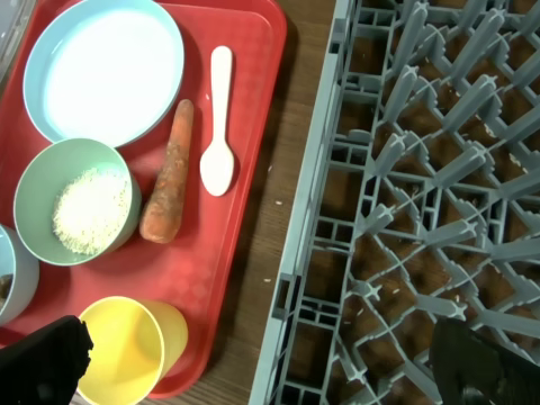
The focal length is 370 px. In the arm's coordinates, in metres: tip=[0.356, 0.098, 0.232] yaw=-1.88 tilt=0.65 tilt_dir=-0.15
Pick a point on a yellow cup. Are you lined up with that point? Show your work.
Yellow cup: pixel (132, 342)
Spot straight below the gripper: (285, 302)
Error right in the picture ≈ -0.135 m
Error up in the picture ≈ -0.040 m
Picture right, in the arm's axes = (cos(yaw), sin(yaw)) = (cos(-1.88), sin(-1.88)) = (-0.304, -0.953)
Picture up, in the arm's axes = (-sin(yaw), cos(yaw)) = (0.953, -0.304)
Move = error right × picture right + error up × picture up = -0.135 × (-0.304, -0.953) + (-0.040) × (0.953, -0.304) = (0.003, 0.141) m
Target = tip + move = (0.356, 0.098) + (0.003, 0.141) = (0.359, 0.239) m
Length of the move = √(0.003² + 0.141²) = 0.141 m
Lined up (within 0.02 m)? 0.141 ≥ 0.02, so no
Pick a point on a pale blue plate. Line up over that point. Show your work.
Pale blue plate: pixel (105, 70)
Spot straight below the gripper: (285, 302)
Error right in the picture ≈ -0.204 m
Error up in the picture ≈ 0.240 m
Picture right, in the arm's axes = (cos(yaw), sin(yaw)) = (cos(-1.88), sin(-1.88)) = (-0.304, -0.953)
Picture up, in the arm's axes = (-sin(yaw), cos(yaw)) = (0.953, -0.304)
Move = error right × picture right + error up × picture up = -0.204 × (-0.304, -0.953) + 0.240 × (0.953, -0.304) = (0.291, 0.121) m
Target = tip + move = (0.356, 0.098) + (0.291, 0.121) = (0.647, 0.219) m
Length of the move = √(0.291² + 0.121²) = 0.315 m
Already lined up (within 0.02 m)? 0.315 ≥ 0.02, so no
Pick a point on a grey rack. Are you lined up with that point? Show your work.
Grey rack: pixel (464, 191)
Spot straight below the gripper: (285, 302)
Error right in the picture ≈ 0.152 m
Error up in the picture ≈ 0.090 m
Picture right, in the arm's axes = (cos(yaw), sin(yaw)) = (cos(-1.88), sin(-1.88)) = (-0.304, -0.953)
Picture up, in the arm's axes = (-sin(yaw), cos(yaw)) = (0.953, -0.304)
Move = error right × picture right + error up × picture up = 0.152 × (-0.304, -0.953) + 0.090 × (0.953, -0.304) = (0.040, -0.172) m
Target = tip + move = (0.356, 0.098) + (0.040, -0.172) = (0.396, -0.074) m
Length of the move = √(0.040² + (-0.172)²) = 0.177 m
Lined up (within 0.02 m)? 0.177 ≥ 0.02, so no
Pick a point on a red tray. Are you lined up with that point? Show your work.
Red tray: pixel (261, 102)
Spot straight below the gripper: (285, 302)
Error right in the picture ≈ -0.027 m
Error up in the picture ≈ 0.186 m
Picture right, in the arm's axes = (cos(yaw), sin(yaw)) = (cos(-1.88), sin(-1.88)) = (-0.304, -0.953)
Picture up, in the arm's axes = (-sin(yaw), cos(yaw)) = (0.953, -0.304)
Move = error right × picture right + error up × picture up = -0.027 × (-0.304, -0.953) + 0.186 × (0.953, -0.304) = (0.185, -0.031) m
Target = tip + move = (0.356, 0.098) + (0.185, -0.031) = (0.541, 0.067) m
Length of the move = √(0.185² + (-0.031)²) = 0.188 m
Lined up (within 0.02 m)? 0.188 ≥ 0.02, so no
